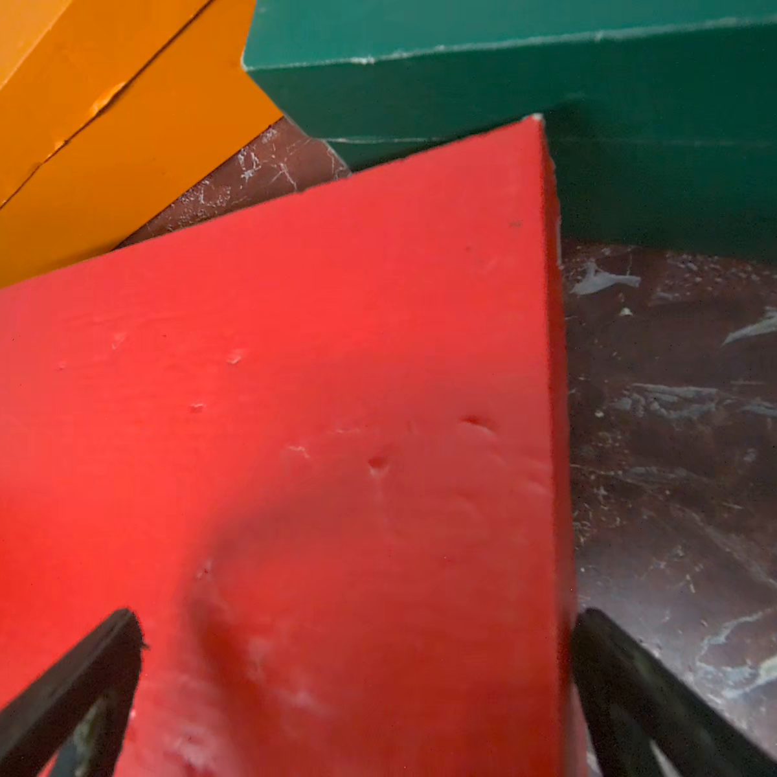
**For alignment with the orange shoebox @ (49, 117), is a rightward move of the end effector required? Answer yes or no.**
No

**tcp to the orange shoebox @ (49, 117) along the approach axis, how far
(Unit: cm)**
21.9 cm

